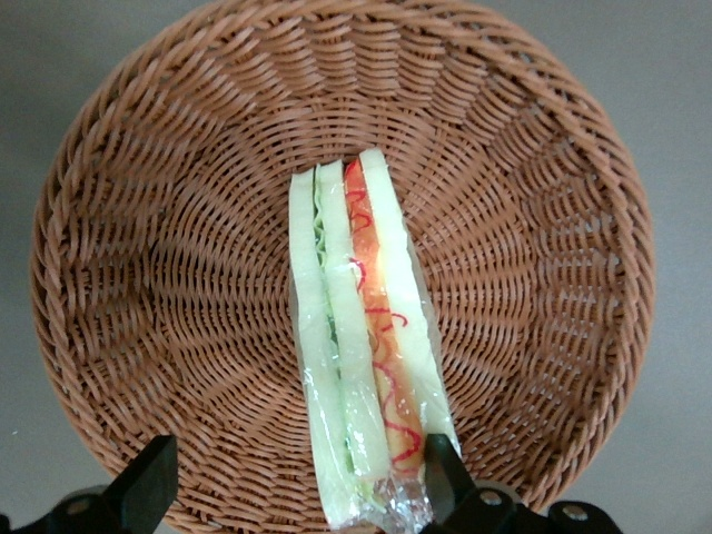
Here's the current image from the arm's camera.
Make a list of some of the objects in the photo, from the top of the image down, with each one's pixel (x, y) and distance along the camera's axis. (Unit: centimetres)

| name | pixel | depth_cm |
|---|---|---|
| brown wicker basket | [160, 258] | 23.8 |
| wrapped sandwich | [367, 338] | 15.8 |

